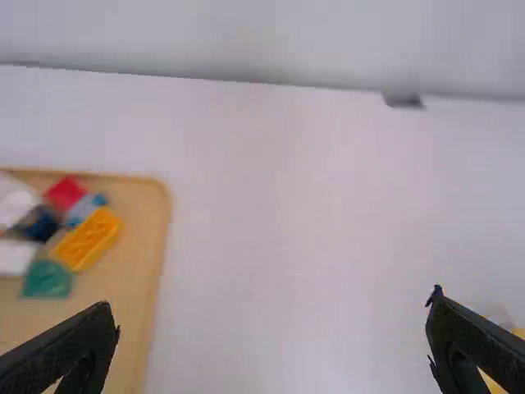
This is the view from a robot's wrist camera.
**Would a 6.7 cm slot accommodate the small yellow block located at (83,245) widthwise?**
yes

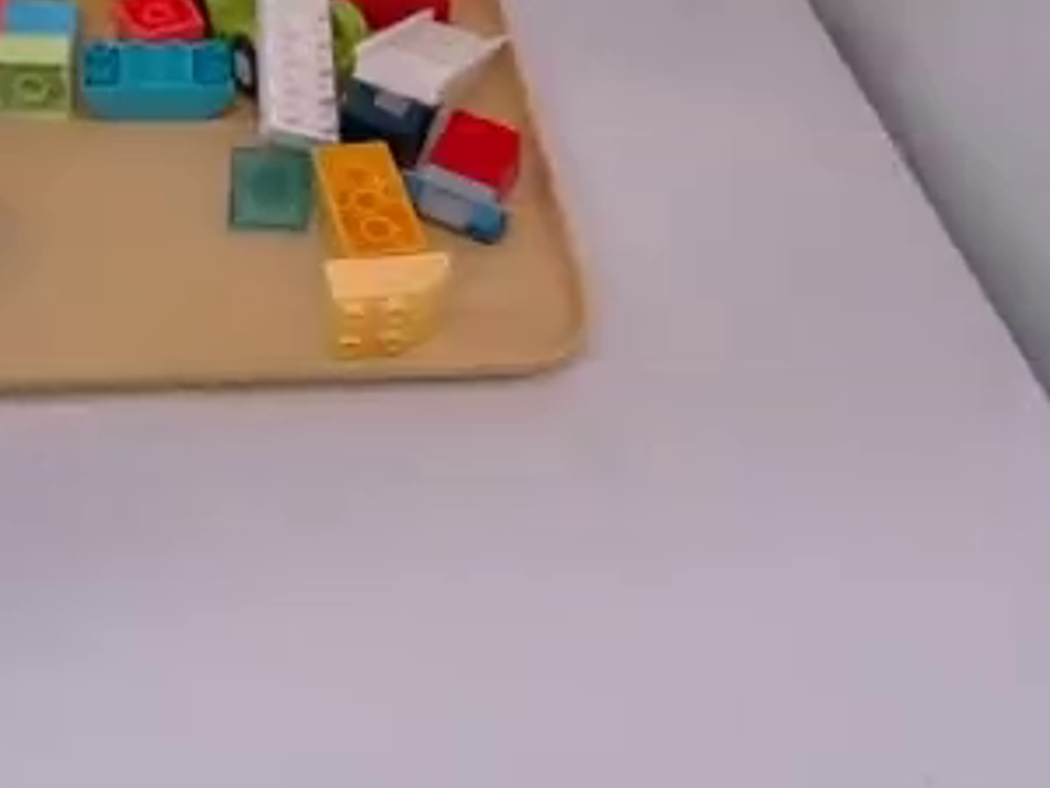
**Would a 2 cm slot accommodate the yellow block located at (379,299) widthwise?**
no

